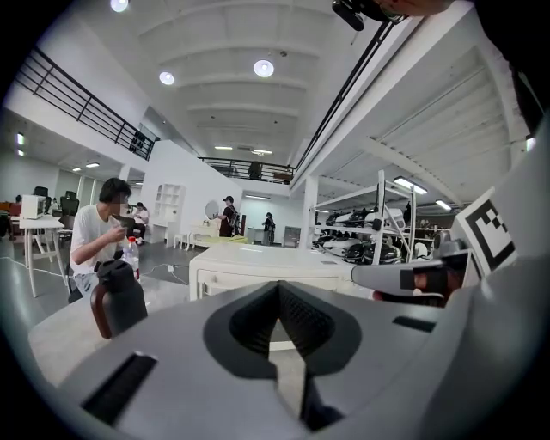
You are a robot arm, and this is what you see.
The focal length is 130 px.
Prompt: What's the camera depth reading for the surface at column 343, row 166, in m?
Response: 2.72

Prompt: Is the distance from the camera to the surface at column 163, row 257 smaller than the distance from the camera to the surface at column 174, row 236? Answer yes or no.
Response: yes

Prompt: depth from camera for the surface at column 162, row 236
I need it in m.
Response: 3.16

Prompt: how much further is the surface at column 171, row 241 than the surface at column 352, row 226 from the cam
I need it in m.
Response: 1.68

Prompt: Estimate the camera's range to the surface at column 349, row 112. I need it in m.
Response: 1.30

